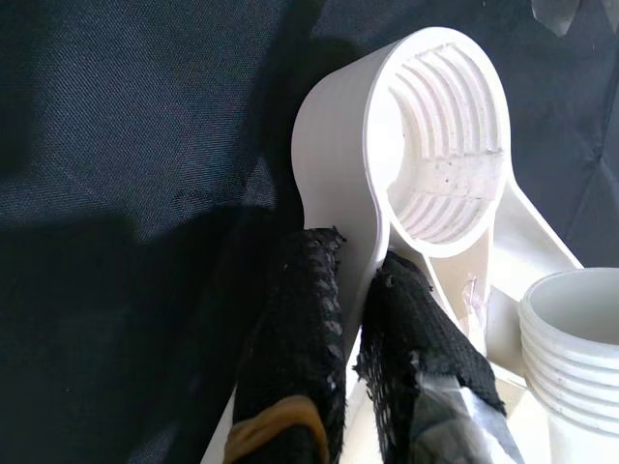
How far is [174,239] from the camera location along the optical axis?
0.11m

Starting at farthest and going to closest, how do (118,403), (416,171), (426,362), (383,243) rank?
1. (416,171)
2. (118,403)
3. (383,243)
4. (426,362)

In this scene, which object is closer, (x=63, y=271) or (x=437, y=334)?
(x=437, y=334)

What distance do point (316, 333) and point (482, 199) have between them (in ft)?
0.29

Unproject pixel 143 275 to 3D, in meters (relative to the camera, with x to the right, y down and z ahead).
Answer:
(-0.045, 0.013, 0.107)

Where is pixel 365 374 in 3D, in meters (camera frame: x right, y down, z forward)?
(0.012, 0.030, 0.080)

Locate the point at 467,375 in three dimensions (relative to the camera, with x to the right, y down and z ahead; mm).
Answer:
(24, 22, 59)

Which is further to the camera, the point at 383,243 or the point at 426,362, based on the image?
the point at 383,243

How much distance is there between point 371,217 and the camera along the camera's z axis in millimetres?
82

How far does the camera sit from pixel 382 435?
0.07m

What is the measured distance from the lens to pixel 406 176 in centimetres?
14.8

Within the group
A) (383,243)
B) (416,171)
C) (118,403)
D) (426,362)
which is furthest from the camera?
(416,171)

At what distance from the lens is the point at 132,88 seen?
0.10 metres

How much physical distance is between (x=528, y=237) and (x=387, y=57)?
13.1 centimetres

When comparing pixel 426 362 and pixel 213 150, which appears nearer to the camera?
pixel 426 362

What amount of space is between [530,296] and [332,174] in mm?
99

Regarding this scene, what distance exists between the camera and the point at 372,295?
0.256 feet

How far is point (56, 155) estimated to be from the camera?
0.300 feet

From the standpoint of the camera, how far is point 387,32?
145 millimetres

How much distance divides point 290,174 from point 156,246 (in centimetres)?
4.7

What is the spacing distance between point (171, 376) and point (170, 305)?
2.2 cm

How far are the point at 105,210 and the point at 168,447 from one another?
0.239 ft

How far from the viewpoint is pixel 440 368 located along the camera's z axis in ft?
0.20
